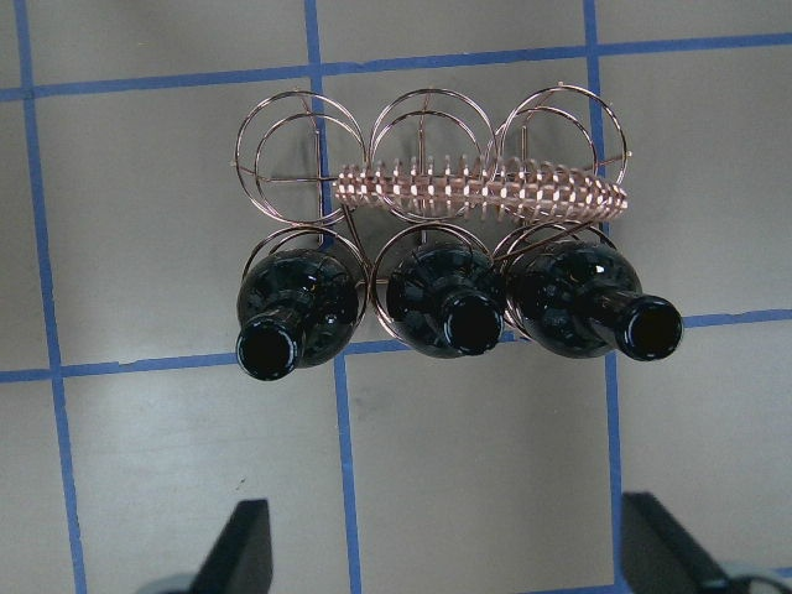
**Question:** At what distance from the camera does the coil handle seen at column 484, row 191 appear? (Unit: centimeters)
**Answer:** Close to 17.9cm.

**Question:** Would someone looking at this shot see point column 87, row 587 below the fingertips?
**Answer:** Yes.

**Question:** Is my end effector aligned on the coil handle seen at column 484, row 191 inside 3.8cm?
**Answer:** no

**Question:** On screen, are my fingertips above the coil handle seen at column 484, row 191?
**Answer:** No.

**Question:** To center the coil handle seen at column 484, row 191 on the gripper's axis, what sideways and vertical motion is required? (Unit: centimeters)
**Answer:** Go 1.5cm to the right and 9.0cm up.

